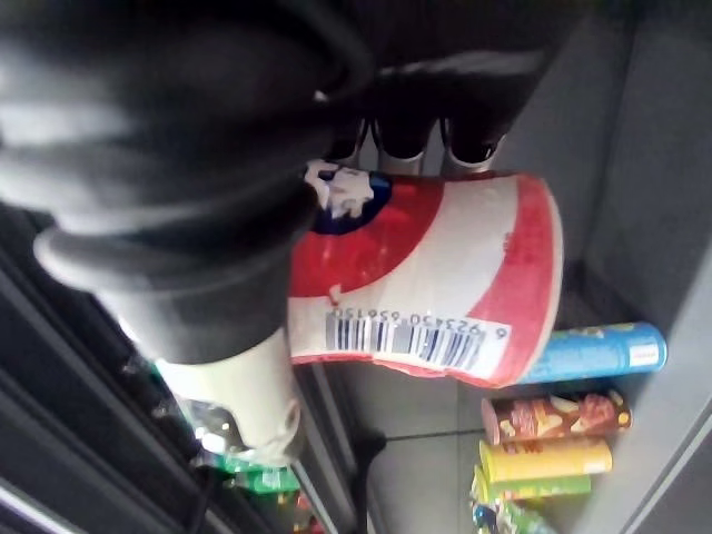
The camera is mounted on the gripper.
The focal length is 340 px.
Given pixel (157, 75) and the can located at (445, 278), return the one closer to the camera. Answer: Pixel (157, 75)
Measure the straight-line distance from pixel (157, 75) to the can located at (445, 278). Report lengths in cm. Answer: About 7.0 cm
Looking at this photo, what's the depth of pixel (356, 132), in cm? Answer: About 10.5 cm
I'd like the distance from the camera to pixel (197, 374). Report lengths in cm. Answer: About 7.1 cm
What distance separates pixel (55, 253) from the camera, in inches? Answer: About 2.1 in
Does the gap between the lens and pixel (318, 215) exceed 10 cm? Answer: No
